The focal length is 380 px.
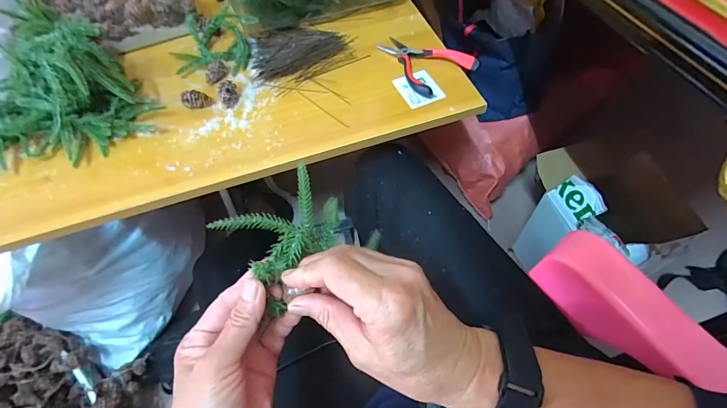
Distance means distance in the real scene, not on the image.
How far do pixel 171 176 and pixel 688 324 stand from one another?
540 millimetres

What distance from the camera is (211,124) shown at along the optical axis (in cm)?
48.2

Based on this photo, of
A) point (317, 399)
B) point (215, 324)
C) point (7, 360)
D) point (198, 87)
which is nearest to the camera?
point (215, 324)

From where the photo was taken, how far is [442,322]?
0.233 meters

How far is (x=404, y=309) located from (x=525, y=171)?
2.947 ft

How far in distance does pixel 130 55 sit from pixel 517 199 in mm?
873

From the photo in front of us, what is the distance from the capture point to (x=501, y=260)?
44.5cm

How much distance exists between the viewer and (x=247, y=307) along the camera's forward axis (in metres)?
0.250

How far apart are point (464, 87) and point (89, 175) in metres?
0.474

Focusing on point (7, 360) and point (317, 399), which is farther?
point (7, 360)

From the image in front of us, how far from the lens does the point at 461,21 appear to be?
0.742 meters

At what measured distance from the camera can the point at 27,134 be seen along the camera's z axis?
1.538 feet

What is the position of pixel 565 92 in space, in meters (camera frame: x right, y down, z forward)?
(0.527, -0.292, 0.993)

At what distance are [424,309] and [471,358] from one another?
47 mm

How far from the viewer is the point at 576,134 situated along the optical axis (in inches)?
39.73

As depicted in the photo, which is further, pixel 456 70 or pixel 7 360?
pixel 7 360

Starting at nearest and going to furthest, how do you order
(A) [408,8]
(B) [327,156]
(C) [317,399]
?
(C) [317,399]
(B) [327,156]
(A) [408,8]

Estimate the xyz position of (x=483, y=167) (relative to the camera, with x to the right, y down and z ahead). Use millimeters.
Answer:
(275, -84, 869)

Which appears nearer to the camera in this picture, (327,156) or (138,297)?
(327,156)

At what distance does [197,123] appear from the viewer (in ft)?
1.594

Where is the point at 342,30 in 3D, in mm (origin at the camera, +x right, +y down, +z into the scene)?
(-32, -262, 573)

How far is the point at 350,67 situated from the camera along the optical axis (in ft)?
1.718

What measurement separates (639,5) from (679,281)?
798mm
